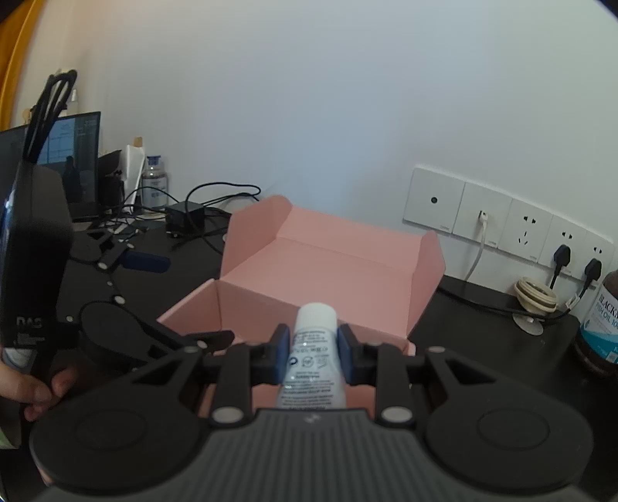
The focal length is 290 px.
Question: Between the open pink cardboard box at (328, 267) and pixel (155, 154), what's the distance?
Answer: 0.603 m

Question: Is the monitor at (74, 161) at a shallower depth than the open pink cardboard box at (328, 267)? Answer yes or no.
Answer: no

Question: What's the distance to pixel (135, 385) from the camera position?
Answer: 0.060 m

